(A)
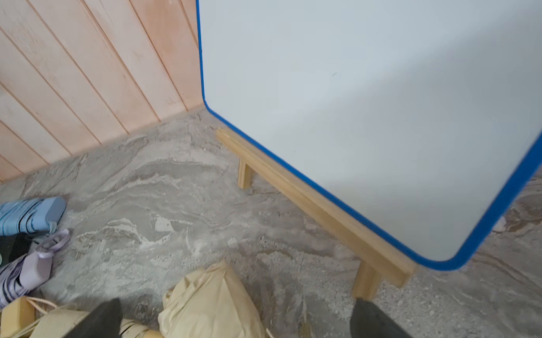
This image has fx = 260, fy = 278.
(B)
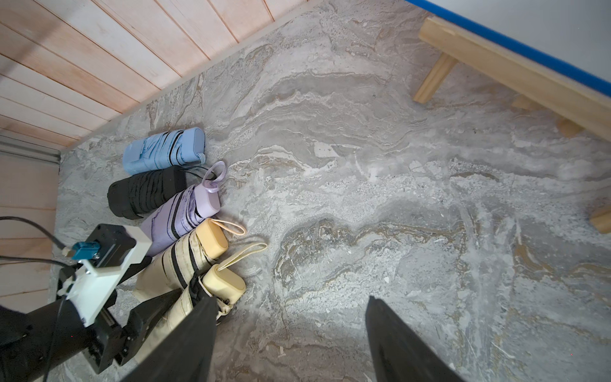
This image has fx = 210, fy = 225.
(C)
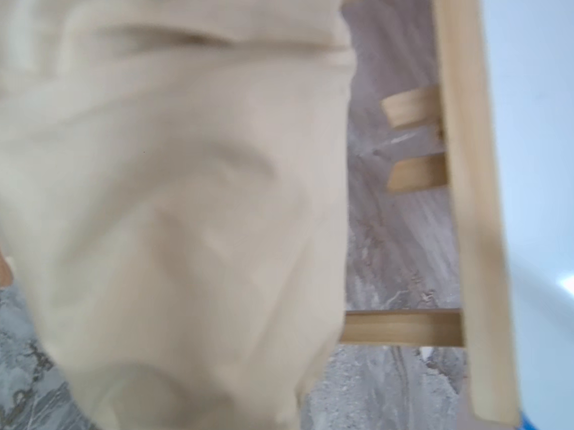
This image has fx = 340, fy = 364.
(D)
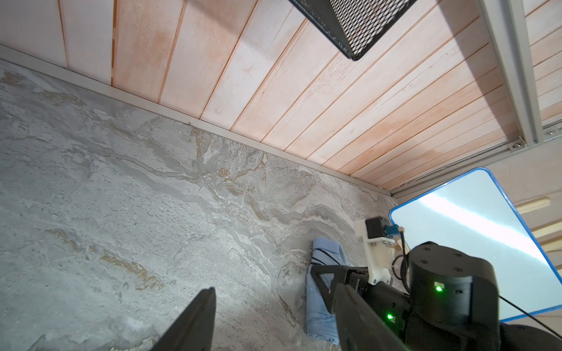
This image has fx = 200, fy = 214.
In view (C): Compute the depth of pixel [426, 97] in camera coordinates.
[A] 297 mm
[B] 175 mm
[B]

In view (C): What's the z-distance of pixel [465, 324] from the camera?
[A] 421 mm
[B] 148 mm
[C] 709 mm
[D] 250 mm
[B]

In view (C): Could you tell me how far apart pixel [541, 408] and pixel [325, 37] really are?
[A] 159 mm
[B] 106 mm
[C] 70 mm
[A]

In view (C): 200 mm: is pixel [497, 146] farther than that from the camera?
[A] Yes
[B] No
[B]

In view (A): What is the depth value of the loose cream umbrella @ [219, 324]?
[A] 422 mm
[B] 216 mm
[B]

